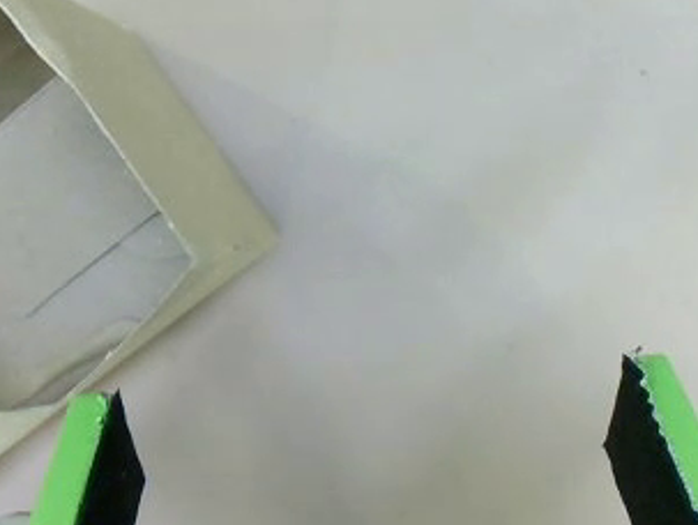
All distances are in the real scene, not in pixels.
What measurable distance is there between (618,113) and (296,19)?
10.0 cm

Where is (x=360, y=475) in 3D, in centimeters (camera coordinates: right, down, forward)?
(0.4, 6.5, 24.8)

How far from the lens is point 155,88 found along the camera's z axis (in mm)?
223

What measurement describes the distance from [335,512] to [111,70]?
0.146m

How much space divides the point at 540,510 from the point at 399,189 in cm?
10.5

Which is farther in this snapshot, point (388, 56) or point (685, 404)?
point (388, 56)

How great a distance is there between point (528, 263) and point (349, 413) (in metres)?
0.069

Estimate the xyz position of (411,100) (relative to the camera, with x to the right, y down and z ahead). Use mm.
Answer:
(18, -47, 241)

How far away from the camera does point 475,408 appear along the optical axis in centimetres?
24.3

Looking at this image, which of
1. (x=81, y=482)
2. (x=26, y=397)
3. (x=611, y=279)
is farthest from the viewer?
(x=26, y=397)

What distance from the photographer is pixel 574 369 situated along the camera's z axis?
238 millimetres

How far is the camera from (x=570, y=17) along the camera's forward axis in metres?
0.233

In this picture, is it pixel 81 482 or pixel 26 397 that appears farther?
pixel 26 397

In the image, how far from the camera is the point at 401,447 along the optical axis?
0.246 metres

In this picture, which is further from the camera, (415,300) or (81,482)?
(415,300)

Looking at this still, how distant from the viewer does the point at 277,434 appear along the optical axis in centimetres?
25.1

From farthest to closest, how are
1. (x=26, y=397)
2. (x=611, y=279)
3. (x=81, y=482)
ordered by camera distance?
(x=26, y=397) → (x=611, y=279) → (x=81, y=482)

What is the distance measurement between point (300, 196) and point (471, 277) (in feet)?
0.182

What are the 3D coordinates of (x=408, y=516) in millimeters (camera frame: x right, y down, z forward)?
(18, 78, 247)

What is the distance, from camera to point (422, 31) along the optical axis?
0.239m

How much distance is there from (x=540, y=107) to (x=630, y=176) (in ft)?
0.109

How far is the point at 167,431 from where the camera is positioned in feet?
0.839

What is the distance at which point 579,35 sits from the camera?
9.17 inches
